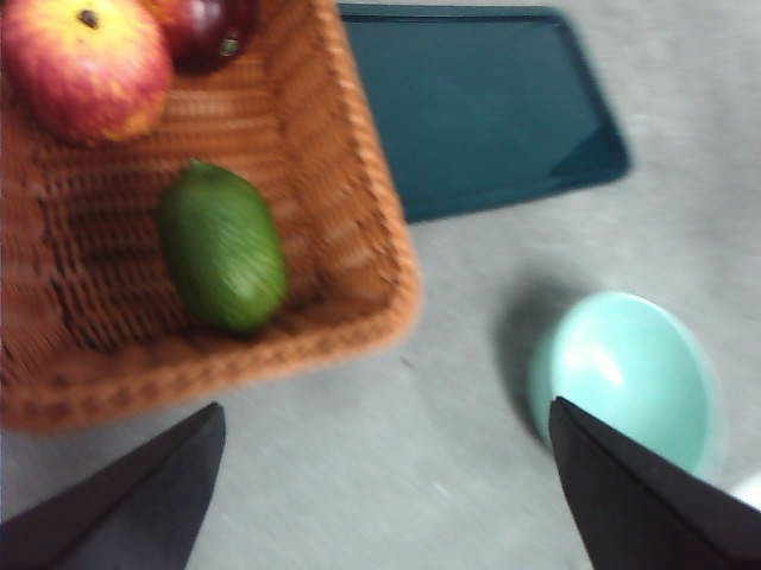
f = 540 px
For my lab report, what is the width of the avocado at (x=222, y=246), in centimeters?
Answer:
5.2 cm
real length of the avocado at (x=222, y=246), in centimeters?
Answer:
8.9 cm
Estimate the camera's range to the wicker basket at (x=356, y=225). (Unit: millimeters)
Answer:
292 mm
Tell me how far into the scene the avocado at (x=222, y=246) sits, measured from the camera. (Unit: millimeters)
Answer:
243 mm
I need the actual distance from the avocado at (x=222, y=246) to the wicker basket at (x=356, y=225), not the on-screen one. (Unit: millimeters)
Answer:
77 mm
